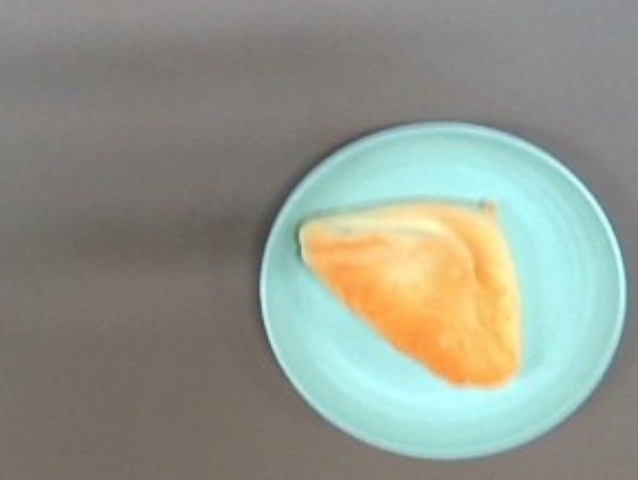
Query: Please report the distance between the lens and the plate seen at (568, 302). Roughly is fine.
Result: Approx. 49cm
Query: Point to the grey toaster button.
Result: Can't see any grey toaster button
